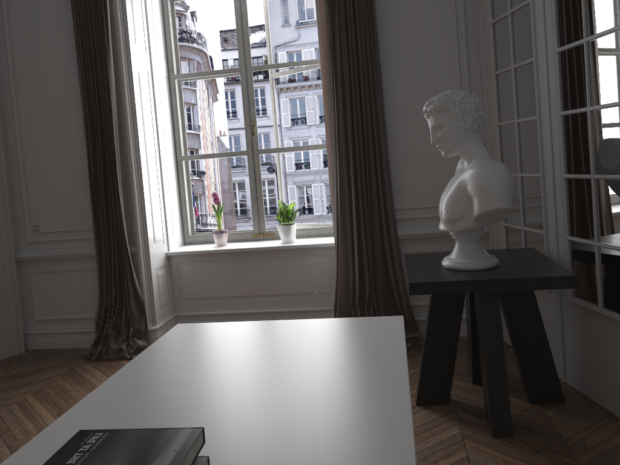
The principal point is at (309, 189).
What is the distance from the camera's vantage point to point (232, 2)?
7.57 m

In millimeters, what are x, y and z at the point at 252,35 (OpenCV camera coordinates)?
(-810, -2176, 7578)

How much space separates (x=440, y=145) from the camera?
2745 mm

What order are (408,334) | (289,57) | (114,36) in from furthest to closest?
(289,57) > (114,36) > (408,334)

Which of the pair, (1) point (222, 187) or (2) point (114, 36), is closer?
(2) point (114, 36)

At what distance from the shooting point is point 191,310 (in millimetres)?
4602

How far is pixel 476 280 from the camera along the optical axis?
8.14ft

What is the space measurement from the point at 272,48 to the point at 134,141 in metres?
3.84

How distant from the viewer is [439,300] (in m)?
2.84

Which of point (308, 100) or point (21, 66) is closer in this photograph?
point (21, 66)

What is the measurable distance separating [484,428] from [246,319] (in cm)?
237

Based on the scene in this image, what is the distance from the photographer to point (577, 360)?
2896mm

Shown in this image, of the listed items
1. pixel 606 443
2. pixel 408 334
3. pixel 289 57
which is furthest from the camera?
pixel 289 57

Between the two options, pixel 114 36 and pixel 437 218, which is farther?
pixel 114 36

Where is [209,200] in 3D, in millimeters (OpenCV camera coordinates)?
(-1446, 167, 7675)

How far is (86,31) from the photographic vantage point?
4116 mm

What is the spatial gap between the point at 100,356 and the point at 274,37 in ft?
16.5

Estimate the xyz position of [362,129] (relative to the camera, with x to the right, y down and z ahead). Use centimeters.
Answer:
(38, -43, 386)

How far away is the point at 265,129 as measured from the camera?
301 inches

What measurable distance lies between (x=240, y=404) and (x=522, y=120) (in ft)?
8.34

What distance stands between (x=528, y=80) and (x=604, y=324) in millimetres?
1411

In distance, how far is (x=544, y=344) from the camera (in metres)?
2.77

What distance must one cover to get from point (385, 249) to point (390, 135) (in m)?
0.83
